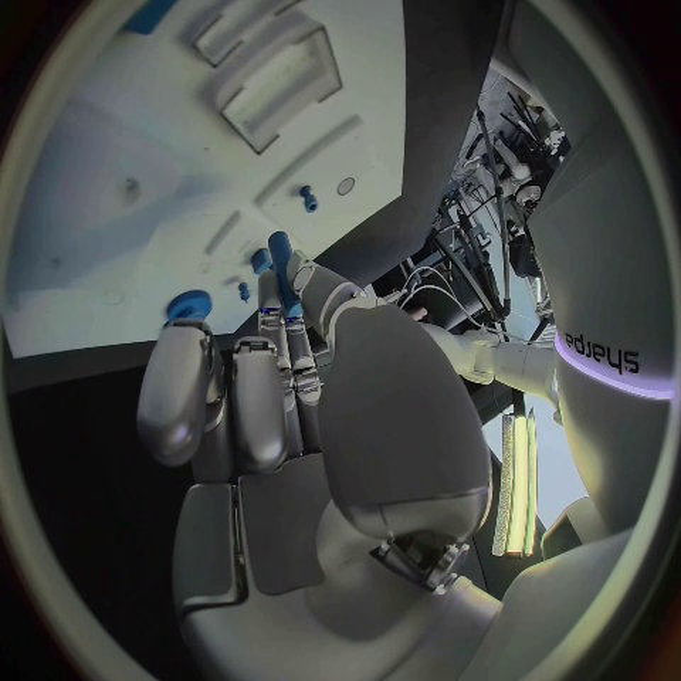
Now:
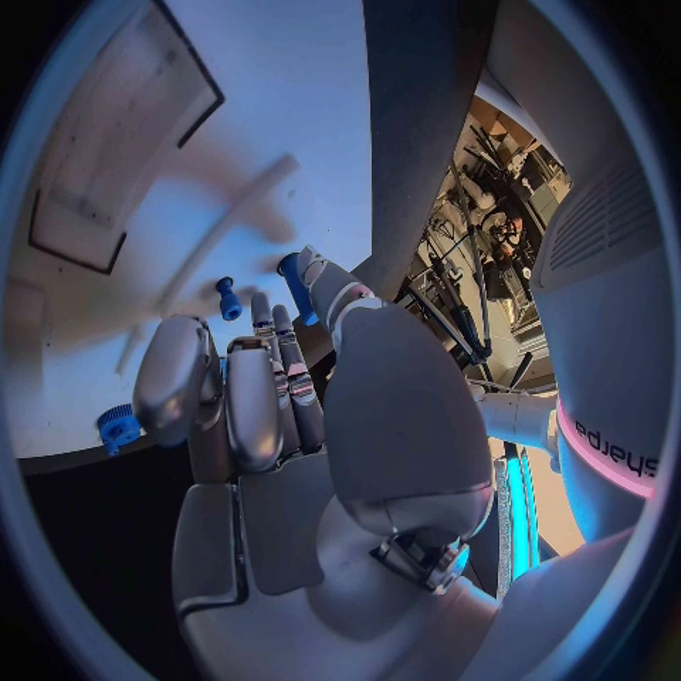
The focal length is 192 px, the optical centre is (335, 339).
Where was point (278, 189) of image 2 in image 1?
[349, 132]
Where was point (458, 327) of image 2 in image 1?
[481, 285]
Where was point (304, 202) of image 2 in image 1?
[362, 142]
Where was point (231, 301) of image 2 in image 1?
[311, 200]
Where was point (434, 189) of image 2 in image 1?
[457, 144]
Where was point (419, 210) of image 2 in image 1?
[443, 162]
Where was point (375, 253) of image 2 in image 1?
[405, 193]
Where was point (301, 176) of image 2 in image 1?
[362, 126]
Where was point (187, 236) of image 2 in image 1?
[290, 151]
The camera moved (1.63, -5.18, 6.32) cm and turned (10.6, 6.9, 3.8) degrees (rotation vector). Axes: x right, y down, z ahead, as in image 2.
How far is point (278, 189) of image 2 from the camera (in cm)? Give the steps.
Match in image 1: (349, 132)
Lens distortion: too large to triangulate
Estimated depth ~ 8.6 cm
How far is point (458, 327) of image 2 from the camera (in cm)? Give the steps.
Match in image 1: (481, 285)
Lens distortion: too large to triangulate
Estimated depth ~ 67.2 cm
